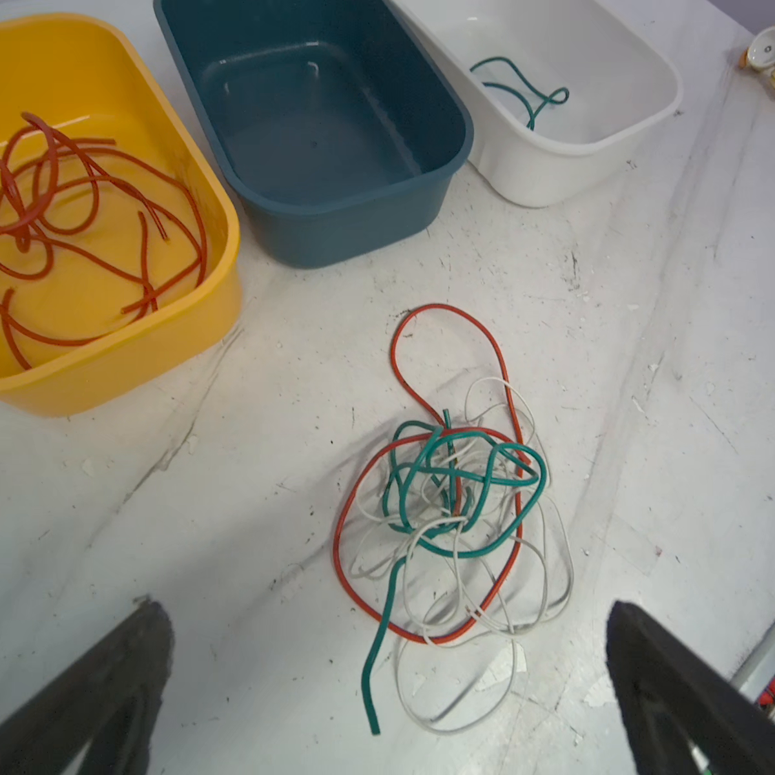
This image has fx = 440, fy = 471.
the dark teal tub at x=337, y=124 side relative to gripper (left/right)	Left
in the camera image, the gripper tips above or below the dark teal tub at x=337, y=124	Below
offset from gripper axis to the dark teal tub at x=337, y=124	Left by 0.042m / up by 0.103m
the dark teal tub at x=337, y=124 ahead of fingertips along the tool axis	0.354m
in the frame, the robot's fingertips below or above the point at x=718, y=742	Above
